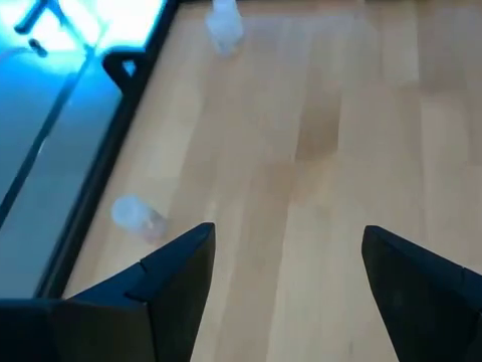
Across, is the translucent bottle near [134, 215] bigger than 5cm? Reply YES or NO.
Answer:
NO.
